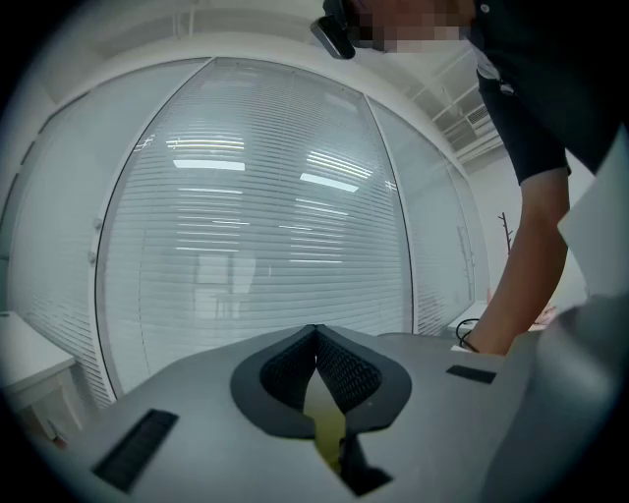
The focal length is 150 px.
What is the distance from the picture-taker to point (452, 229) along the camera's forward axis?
857 mm

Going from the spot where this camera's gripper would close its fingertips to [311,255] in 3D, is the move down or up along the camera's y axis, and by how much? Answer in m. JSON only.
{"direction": "up", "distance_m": 0.045}

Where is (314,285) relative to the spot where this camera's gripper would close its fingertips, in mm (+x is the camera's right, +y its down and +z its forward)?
(-13, 40, 308)

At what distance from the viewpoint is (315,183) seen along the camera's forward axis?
0.474 meters

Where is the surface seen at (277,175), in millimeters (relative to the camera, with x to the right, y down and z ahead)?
(-119, -244, 426)

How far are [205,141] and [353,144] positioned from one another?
0.598 metres

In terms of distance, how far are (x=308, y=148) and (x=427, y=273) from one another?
770 mm

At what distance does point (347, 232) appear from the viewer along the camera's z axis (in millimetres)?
489

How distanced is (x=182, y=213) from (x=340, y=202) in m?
0.483

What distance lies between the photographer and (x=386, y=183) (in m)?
0.624

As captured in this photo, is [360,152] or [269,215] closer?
[269,215]

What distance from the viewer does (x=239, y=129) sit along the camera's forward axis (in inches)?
15.64

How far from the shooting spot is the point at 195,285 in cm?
30.1

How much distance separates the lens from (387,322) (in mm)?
498

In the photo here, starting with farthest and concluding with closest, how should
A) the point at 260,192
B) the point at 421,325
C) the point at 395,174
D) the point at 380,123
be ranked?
the point at 380,123
the point at 395,174
the point at 421,325
the point at 260,192

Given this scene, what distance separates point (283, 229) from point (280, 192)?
11.9 centimetres

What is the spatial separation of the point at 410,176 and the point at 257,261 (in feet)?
3.011

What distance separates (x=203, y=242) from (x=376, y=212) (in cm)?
59.5

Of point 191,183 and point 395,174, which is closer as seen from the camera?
point 191,183

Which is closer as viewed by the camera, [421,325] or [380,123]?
[421,325]

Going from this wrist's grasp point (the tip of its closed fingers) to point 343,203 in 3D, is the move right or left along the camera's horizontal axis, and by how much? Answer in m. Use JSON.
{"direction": "right", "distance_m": 0.090}

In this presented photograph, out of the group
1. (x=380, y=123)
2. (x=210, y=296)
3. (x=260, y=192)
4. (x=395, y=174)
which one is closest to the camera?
(x=210, y=296)

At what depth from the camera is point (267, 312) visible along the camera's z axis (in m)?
0.360

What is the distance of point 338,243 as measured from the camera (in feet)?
1.539

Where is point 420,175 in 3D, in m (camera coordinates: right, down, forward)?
(0.679, -0.506, 0.783)

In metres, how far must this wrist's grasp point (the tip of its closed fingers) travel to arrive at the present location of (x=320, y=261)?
0.328

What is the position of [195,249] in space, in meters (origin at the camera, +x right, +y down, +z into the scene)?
(-0.302, -0.010, 0.313)
